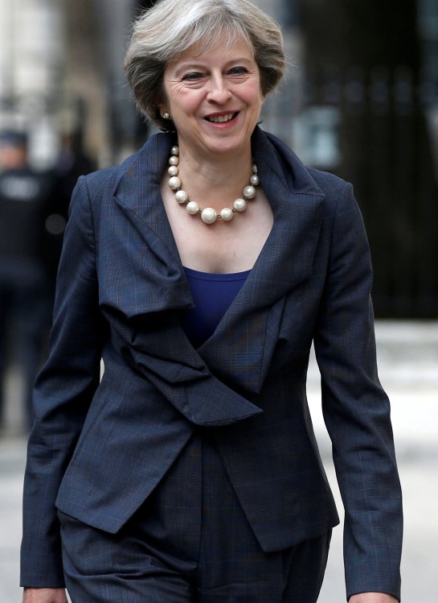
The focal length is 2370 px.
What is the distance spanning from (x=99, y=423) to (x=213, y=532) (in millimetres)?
295

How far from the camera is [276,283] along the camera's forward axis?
13.0 ft

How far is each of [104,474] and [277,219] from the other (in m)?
0.53

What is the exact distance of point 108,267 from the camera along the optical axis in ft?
13.3

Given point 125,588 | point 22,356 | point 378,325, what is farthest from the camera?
point 378,325

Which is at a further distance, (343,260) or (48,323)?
(48,323)

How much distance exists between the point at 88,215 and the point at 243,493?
568mm

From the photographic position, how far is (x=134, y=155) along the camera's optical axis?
4.20 m

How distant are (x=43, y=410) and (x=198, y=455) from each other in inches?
14.7

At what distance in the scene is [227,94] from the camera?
3985 mm

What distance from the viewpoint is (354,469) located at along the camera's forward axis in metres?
4.08

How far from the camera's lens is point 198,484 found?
12.9ft

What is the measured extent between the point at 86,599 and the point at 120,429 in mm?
292

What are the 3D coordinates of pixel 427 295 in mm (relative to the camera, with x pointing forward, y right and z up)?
(18182, 1599, 49)

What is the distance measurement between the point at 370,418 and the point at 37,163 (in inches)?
640

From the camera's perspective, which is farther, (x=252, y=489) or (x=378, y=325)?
(x=378, y=325)

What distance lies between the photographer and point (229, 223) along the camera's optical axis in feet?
13.5

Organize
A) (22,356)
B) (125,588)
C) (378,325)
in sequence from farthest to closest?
1. (378,325)
2. (22,356)
3. (125,588)

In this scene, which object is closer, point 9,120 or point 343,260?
point 343,260

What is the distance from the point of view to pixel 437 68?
3094 centimetres

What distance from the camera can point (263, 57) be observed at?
4.11 meters

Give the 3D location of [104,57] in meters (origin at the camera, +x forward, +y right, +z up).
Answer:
(28.20, -1.36, 2.90)

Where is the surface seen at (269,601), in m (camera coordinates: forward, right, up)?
(4.00, 0.09, -0.51)
